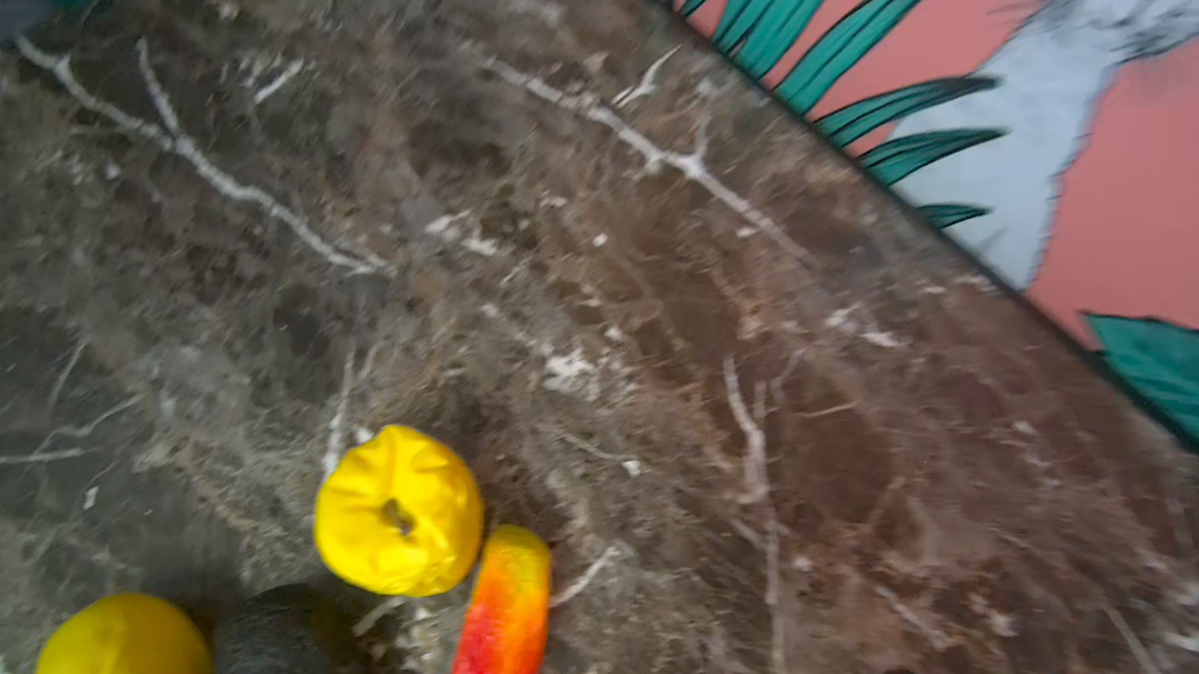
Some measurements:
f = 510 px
What's the length of the vector from the bumpy round yellow fruit at (x=397, y=512) to the slim red-orange-green fruit at (x=503, y=635)? Tell me briefly.

Somewhere around 7 cm.

For a two-finger grasp, how wide is the bumpy round yellow fruit at (x=397, y=512)? Answer in a sentence.

That'd be about 7 cm.

What's the depth to the bumpy round yellow fruit at (x=397, y=512)? Tell me briefly.

Roughly 21 cm.

